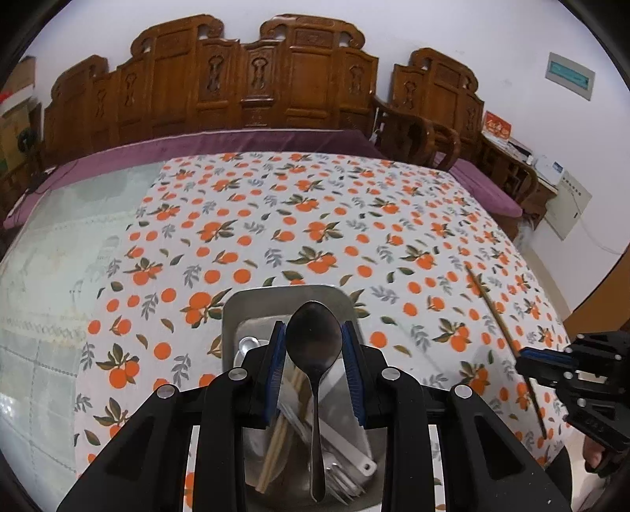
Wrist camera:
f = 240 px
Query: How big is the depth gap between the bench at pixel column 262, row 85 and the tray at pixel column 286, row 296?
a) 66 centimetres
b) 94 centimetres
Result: a
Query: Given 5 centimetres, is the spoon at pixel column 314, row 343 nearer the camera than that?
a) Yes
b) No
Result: b
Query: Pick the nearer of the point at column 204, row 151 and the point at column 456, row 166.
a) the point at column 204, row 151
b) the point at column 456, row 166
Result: a
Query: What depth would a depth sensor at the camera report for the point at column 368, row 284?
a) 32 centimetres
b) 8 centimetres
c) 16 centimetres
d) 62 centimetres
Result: a
